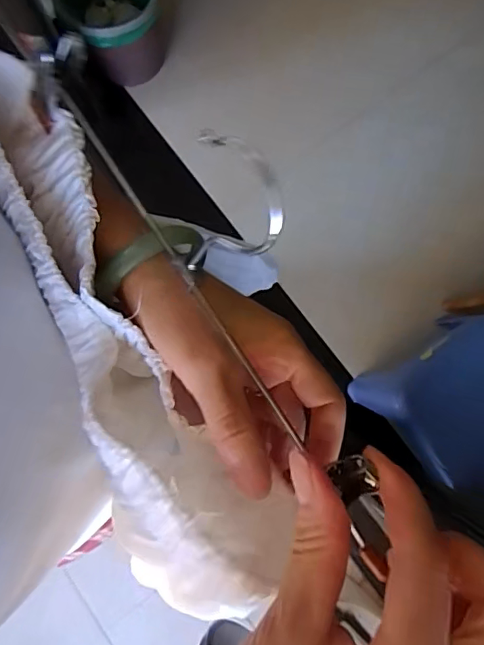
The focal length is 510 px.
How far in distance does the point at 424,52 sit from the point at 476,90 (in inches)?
11.95

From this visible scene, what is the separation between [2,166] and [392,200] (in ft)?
4.71

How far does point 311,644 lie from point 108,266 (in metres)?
0.18

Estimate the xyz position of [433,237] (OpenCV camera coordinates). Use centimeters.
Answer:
(56.7, -26.9, 150.7)

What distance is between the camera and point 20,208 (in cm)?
24.9

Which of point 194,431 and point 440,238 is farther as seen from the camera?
point 440,238

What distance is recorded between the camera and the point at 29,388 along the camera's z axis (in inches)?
10.25

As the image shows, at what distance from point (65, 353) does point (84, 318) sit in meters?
0.04

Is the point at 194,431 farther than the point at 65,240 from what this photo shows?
No

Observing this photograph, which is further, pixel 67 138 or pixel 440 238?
pixel 440 238

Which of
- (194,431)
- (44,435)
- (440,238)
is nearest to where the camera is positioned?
(194,431)

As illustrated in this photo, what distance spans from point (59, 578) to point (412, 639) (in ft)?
4.70

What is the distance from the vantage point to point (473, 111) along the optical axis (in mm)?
2120

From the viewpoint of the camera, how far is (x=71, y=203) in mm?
257

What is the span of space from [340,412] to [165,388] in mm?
87

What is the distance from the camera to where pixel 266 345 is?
0.25 metres

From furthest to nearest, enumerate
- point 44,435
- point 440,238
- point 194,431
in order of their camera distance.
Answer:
point 440,238 > point 44,435 > point 194,431

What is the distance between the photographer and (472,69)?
2061 mm

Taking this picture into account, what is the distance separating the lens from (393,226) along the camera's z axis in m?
1.55

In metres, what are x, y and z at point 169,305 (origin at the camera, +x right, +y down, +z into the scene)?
(-0.035, -0.011, 0.242)

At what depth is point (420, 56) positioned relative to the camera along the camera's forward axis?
2.02 m

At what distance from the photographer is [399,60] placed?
6.687 ft

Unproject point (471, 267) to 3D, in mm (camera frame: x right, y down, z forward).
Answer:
(661, -175, 1476)
